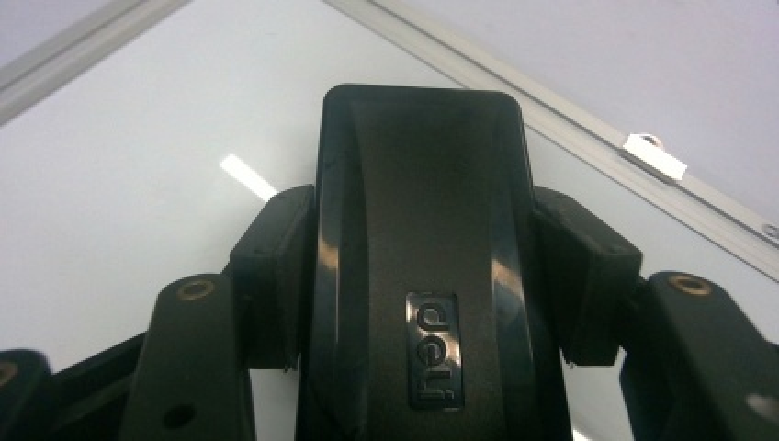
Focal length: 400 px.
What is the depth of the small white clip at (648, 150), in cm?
12.1
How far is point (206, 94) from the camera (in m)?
0.13
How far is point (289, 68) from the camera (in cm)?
13.2
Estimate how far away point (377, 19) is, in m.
0.14
